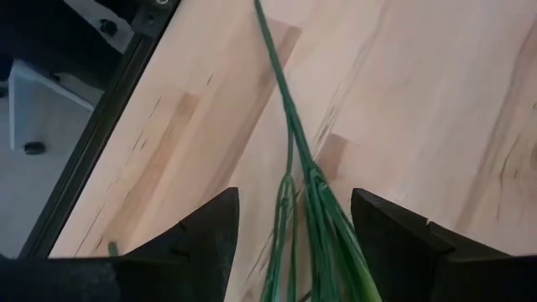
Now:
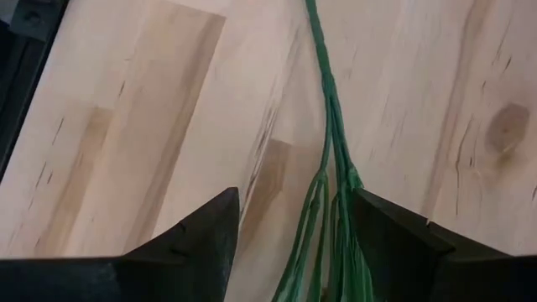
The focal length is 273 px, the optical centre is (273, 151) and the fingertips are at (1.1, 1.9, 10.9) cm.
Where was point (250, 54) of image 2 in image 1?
[320, 62]
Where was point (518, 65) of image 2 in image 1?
out of view
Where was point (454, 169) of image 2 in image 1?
[498, 178]
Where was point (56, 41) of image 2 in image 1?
[163, 38]
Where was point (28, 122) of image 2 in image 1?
[134, 95]
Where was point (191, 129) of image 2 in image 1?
[260, 124]
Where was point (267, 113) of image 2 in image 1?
[329, 111]
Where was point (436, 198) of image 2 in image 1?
[479, 202]
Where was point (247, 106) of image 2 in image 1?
[311, 104]
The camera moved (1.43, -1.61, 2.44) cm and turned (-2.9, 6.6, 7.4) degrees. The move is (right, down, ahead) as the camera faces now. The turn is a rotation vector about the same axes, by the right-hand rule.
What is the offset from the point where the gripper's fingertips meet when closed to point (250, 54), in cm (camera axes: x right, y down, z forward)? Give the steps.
Same point in image 1: (320, 62)
Lens distortion: small
With the camera's turn undone = (320, 62) rotated by (2.9, -6.6, -7.4) degrees = (276, 44)
Disparity in x = 276 − 250 = 26 px
Pixels from centre = 276 − 273 = 3 px
Depth = (focal length × move right − pixels from centre × move ahead) / disparity = (273 × 1.43 − 3 × 2.44) / 26 = (390.39 − 7.32) / 26 = 383.07 / 26 = 14.7 cm
Right of the camera = (x − centre x) × depth / focal length = (250 − 273) × 14.7 / 273 = -1.2 cm
Down from the camera = (y − centre y) × depth / focal length = (54 − 151) × 14.7 / 273 = -5.2 cm
From the fingertips = (right, down, depth) − fingertips = (-1.2, -5.2, 14.7) − (1.1, 1.9, 10.9) = (-2.3, -7.1, 3.8) cm
Is that point where the fingertips would close? no
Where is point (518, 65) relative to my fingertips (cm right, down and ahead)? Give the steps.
Same point in image 1: out of view, so can't triangulate
Depth ≈ 13.3 cm
Right of the camera ≈ 12.1 cm
Down from the camera ≈ -4.2 cm
From the fingertips = (right, down, depth) − fingertips = (12.1, -4.2, 13.3) − (1.1, 1.9, 10.9) = (11.0, -6.1, 2.4) cm
Is that point where the fingertips would close? no
